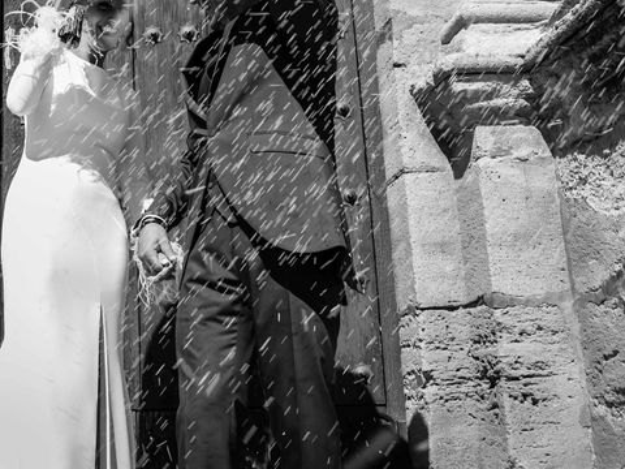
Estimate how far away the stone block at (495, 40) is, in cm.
343.9
